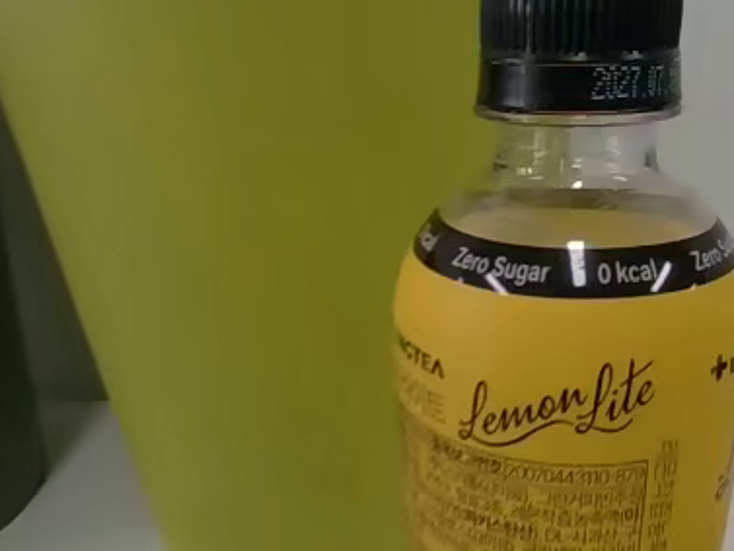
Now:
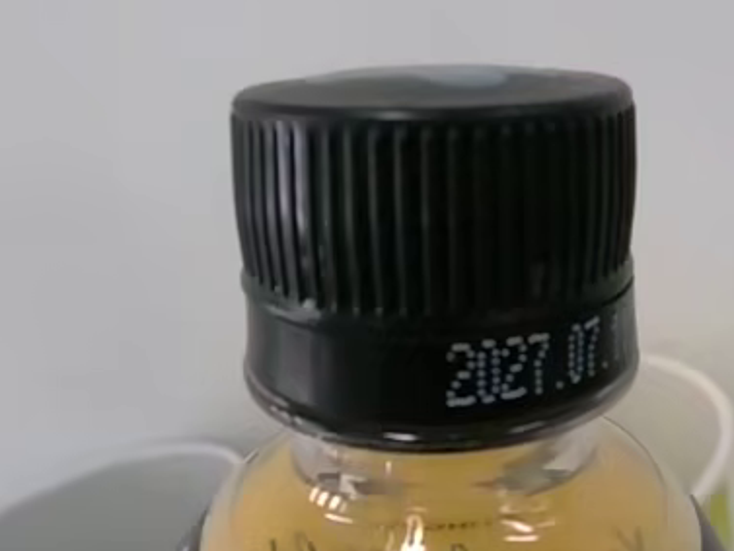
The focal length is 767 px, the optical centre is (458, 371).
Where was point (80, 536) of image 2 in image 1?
out of view
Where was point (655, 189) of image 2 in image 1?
out of view
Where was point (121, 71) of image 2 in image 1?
out of view
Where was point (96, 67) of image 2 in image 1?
out of view
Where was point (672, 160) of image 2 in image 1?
out of view
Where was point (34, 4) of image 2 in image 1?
out of view
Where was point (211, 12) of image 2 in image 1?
out of view
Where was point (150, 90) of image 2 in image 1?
out of view
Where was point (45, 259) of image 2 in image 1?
out of view
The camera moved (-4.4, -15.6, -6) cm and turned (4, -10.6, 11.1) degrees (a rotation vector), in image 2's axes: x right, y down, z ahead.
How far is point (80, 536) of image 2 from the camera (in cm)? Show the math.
Match in image 1: out of view, so can't triangulate
Estimated depth ≈ 41.2 cm
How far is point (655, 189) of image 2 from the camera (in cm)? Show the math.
Match in image 1: out of view, so can't triangulate
Estimated depth ≈ 36.9 cm
